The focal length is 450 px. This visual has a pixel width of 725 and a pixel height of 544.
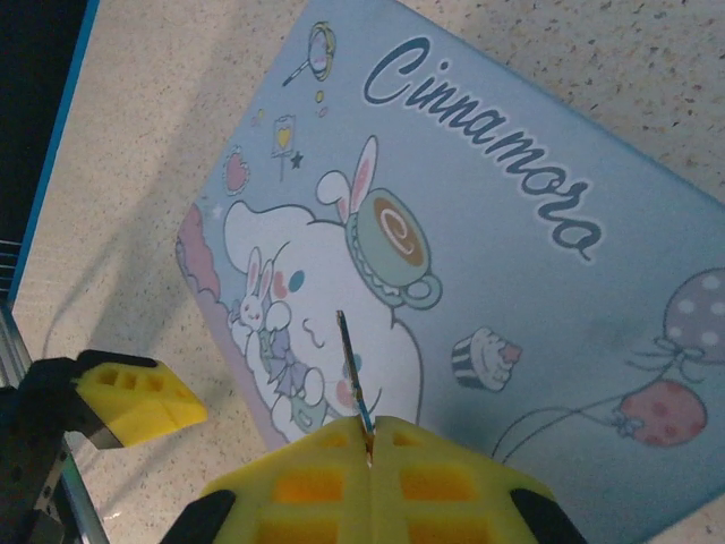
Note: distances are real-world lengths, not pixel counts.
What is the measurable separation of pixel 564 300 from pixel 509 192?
2.7 cm

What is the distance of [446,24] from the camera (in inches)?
8.15

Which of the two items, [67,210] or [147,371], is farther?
[67,210]

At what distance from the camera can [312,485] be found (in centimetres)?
7.3

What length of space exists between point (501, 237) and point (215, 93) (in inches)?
11.64

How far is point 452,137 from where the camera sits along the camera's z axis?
11.1 cm

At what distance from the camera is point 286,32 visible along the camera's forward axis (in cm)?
28.2

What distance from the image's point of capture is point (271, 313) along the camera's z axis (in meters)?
0.148

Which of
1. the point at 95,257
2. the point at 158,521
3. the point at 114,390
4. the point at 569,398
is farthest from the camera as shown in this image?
the point at 95,257

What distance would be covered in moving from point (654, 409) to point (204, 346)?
0.274 m

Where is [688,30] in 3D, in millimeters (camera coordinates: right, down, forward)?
(108, -82, 147)

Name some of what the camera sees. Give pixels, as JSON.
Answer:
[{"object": "thin greyish metal key", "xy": [351, 368]}]

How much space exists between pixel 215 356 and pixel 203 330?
23 millimetres

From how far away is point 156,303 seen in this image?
0.347 metres

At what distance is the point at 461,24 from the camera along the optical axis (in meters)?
0.202

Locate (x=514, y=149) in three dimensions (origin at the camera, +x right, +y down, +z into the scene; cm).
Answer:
(3.4, -2.9, 10.1)

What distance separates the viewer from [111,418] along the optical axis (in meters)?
0.235

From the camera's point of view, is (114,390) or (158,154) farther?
(158,154)
